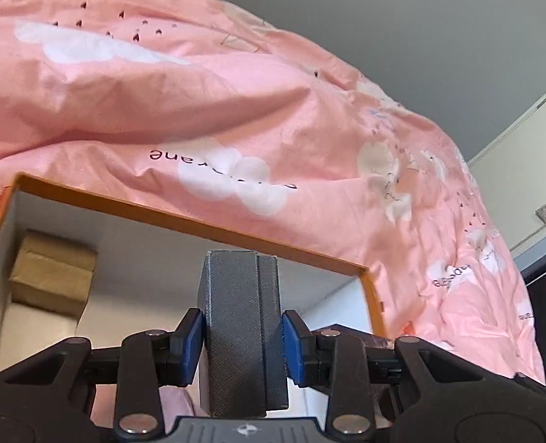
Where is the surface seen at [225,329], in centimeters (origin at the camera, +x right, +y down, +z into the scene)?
(-1.7, 4.0, 13.0)

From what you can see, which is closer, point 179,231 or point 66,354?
point 66,354

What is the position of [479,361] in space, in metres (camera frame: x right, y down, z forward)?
(0.291, 0.190, 0.419)

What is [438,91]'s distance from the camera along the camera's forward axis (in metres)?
1.991

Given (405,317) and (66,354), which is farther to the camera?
(405,317)

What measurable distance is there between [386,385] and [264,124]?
397 millimetres

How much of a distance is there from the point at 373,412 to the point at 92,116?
35.0 centimetres

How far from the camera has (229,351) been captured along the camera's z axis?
0.416ft

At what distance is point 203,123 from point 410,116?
0.928m

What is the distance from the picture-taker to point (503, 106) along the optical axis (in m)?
2.041

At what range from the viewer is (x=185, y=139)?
40.2 cm

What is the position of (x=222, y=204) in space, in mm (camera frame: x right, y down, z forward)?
(-52, -18, 373)

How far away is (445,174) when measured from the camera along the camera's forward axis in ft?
3.649

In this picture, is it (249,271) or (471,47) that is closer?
(249,271)

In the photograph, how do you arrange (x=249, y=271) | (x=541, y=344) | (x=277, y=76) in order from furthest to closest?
1. (x=541, y=344)
2. (x=277, y=76)
3. (x=249, y=271)

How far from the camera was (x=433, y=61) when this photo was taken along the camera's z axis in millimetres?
1838

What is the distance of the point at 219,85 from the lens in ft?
1.294

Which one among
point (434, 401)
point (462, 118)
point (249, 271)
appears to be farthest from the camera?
point (462, 118)

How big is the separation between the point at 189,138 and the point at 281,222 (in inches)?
5.66

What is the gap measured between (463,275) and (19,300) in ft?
2.447

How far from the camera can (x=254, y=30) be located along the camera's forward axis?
30.30 inches

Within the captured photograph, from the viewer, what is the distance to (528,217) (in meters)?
1.860

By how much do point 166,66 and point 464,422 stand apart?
39.7cm
